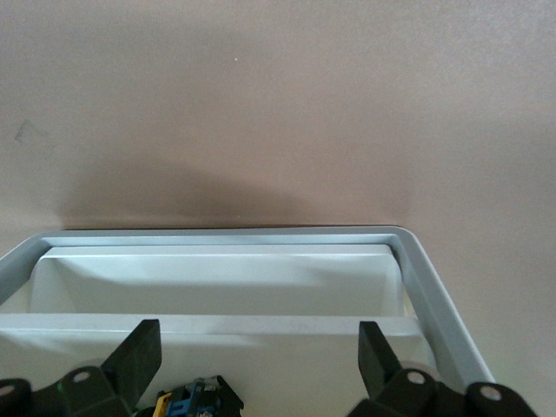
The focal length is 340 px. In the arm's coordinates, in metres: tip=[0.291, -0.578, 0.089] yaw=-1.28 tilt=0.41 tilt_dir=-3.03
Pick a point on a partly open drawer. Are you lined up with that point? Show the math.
Partly open drawer: pixel (261, 322)
Going straight down, the gripper lands at: (262, 322)
Gap right in the image ≈ 0.000 m
Gap up in the image ≈ -0.002 m
Image right, in the arm's axes = (cos(yaw), sin(yaw)) = (cos(-1.28), sin(-1.28)) = (0.287, -0.958)
Image up, in the arm's axes = (-sin(yaw), cos(yaw)) = (0.958, 0.287)
Move = gap right × image right + gap up × image up = 0.000 × (0.287, -0.958) + (-0.002) × (0.958, 0.287) = (-0.002, -0.001) m
Target = tip + move = (0.291, -0.578) + (-0.002, -0.001) = (0.289, -0.579) m
Distance to move = √((-0.002)² + (-0.001)²) = 0.002 m
Lined up (within 0.02 m)? 0.002 < 0.02, so yes
